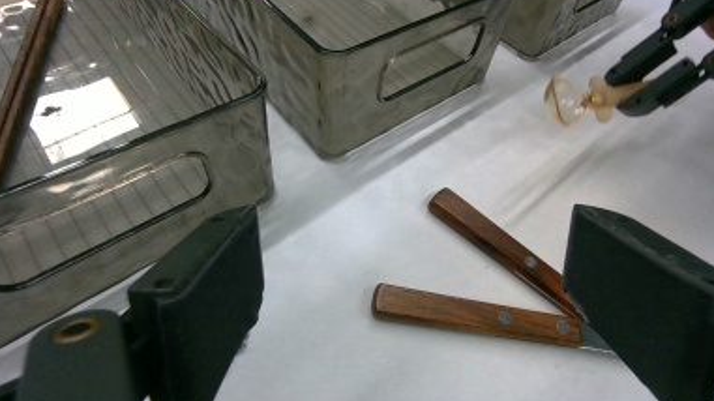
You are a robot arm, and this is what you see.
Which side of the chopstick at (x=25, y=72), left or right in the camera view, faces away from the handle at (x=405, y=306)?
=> Left
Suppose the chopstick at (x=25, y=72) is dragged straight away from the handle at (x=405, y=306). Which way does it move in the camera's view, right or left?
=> Left
